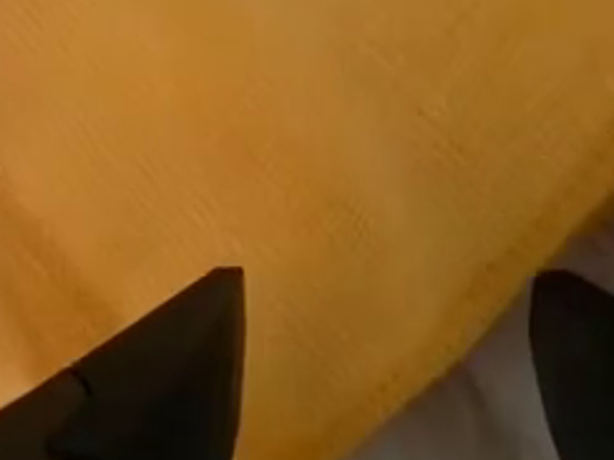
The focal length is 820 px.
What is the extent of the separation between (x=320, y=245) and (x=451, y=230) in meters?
0.02

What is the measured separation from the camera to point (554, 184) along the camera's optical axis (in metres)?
0.11

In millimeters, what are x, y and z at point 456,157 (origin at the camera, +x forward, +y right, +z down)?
(118, 22, -11)

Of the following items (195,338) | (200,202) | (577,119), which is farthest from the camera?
(200,202)

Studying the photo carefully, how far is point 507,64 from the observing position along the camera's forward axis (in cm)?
11.5

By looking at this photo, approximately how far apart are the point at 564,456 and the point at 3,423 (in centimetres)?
6.4

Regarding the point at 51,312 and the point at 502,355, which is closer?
the point at 502,355

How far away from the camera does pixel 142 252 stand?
14.1cm

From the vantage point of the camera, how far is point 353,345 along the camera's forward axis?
0.413ft

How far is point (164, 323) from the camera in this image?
8.8 cm

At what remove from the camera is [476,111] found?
117 mm

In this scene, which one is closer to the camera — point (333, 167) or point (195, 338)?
point (195, 338)

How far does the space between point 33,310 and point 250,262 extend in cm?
4.5

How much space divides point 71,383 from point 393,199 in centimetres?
6.2

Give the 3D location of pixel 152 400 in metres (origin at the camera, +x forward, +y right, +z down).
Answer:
(0.070, -0.013, 0.014)

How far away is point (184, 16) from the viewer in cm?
13.8

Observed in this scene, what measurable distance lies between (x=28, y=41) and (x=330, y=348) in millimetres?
82

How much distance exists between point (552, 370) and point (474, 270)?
0.02 meters

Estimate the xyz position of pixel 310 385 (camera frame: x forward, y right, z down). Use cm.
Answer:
(12.9, 0.1, 2.4)

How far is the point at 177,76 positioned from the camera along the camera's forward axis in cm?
13.9

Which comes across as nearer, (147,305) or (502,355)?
(502,355)

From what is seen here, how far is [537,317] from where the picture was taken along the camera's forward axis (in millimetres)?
107

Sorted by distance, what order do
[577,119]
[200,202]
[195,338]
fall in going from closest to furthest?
[195,338] < [577,119] < [200,202]
